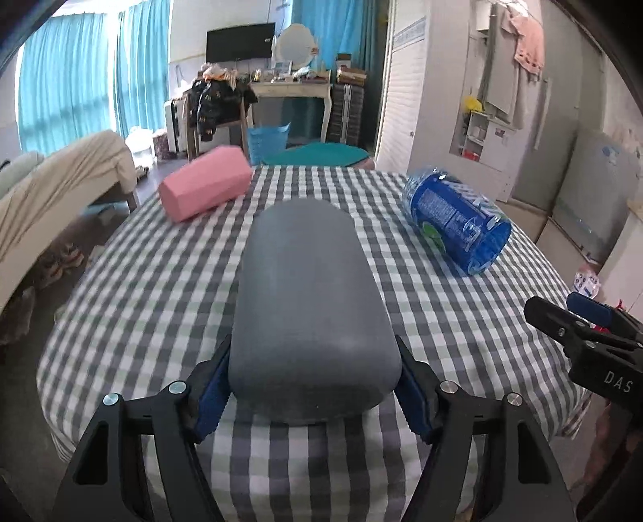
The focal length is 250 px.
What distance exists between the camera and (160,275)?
17.8 centimetres

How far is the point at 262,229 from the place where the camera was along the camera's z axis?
4.90 inches

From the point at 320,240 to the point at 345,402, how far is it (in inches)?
2.71

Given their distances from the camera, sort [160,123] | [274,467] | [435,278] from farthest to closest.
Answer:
[160,123] → [435,278] → [274,467]

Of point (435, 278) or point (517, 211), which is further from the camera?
point (517, 211)

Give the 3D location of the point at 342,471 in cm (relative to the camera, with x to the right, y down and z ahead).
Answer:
(1.4, 9.4, 9.1)

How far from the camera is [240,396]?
0.273ft

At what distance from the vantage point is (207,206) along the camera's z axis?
0.807 ft

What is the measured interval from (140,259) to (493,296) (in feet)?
1.09

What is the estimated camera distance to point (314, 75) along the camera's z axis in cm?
162.9

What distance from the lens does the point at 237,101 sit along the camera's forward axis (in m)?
1.35

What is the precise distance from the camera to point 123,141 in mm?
1007

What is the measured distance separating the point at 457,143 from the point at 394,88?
2.286 feet

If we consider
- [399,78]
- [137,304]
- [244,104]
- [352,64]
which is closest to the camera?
[137,304]

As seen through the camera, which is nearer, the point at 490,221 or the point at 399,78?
the point at 490,221

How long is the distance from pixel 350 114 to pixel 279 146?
719 millimetres

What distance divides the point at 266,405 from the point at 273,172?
33.6 cm

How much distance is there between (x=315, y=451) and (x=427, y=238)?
227 mm

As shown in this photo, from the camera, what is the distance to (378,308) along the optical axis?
0.09m

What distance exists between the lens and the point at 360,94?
1681 millimetres

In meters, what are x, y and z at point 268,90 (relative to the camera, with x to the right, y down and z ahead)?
(-0.380, -1.603, 1.678)

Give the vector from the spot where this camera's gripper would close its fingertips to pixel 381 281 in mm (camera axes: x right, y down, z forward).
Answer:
(55, -30, 60)

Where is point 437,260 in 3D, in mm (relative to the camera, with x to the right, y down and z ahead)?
(120, -15, 216)

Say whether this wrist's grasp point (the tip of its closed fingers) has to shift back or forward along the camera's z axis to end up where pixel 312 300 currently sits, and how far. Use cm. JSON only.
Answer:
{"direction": "back", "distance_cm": 4.6}

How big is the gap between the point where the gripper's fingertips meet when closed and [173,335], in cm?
9.1

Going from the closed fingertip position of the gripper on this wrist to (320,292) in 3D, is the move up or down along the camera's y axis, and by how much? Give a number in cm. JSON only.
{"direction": "up", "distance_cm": 2.9}

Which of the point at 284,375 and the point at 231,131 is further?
the point at 231,131
